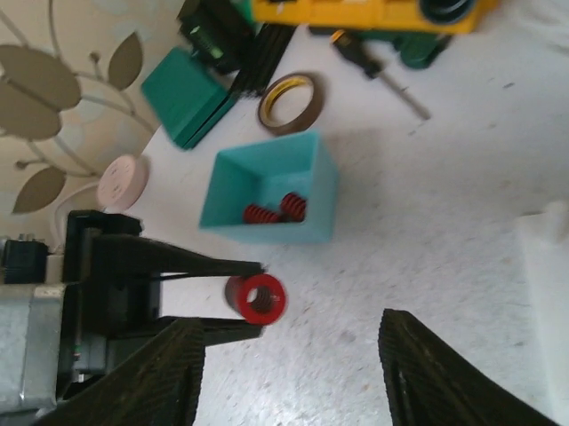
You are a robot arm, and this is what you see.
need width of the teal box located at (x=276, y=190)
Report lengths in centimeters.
14.9 cm
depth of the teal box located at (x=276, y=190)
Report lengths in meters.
0.448 m
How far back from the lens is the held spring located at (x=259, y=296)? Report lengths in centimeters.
20.7 cm
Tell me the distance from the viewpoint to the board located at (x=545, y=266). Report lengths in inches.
10.8 in
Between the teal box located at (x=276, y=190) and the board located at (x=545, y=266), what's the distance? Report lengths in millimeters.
289 mm
